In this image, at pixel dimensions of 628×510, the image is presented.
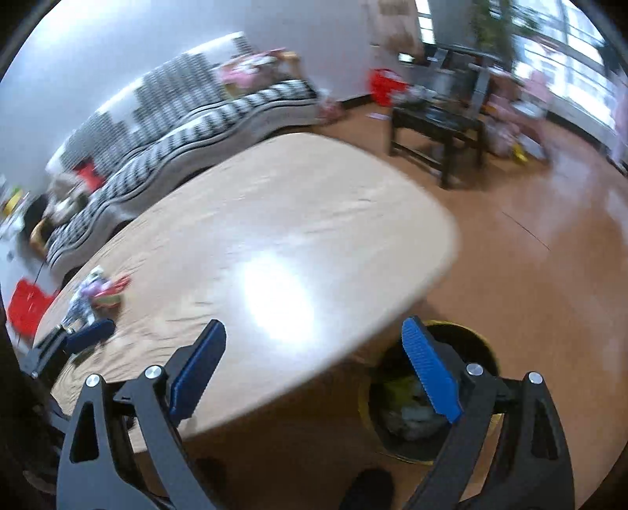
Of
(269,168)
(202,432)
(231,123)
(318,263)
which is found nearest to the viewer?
(202,432)

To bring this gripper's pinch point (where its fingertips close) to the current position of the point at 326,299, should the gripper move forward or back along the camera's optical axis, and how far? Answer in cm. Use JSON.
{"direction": "forward", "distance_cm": 10.3}

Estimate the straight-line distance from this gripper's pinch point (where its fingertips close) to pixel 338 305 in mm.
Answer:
98

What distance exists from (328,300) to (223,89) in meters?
1.432

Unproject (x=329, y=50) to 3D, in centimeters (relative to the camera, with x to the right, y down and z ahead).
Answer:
(11.0, -160.8, 136.0)

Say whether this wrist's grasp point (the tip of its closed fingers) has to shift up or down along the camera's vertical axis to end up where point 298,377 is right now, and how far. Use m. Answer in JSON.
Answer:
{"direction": "down", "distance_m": 0.068}

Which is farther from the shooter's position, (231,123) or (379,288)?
(231,123)

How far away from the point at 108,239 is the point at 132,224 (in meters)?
0.560

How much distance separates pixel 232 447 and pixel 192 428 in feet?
1.645

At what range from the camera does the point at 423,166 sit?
3.458ft

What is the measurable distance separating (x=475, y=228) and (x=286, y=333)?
2.768 feet

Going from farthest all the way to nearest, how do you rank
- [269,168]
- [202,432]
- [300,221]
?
[269,168], [300,221], [202,432]

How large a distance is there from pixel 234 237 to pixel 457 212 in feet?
2.790

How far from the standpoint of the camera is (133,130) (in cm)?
96.0

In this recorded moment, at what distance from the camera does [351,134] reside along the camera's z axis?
1.424 metres

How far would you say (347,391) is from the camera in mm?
553

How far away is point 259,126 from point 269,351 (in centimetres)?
93.9

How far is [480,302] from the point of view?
590 millimetres

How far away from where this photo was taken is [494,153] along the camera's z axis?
0.991 meters

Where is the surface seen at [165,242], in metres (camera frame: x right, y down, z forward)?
(-0.271, -0.027, 0.374)

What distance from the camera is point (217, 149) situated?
853 mm

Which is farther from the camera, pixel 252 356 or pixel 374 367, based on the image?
pixel 374 367

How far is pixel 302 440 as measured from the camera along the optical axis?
487 millimetres

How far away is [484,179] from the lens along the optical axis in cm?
90.5

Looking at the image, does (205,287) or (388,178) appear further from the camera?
(388,178)

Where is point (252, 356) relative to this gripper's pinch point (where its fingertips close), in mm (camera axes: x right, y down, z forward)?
(-60, 58, 80)

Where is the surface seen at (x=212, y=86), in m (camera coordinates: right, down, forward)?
(-0.602, -0.998, 1.052)
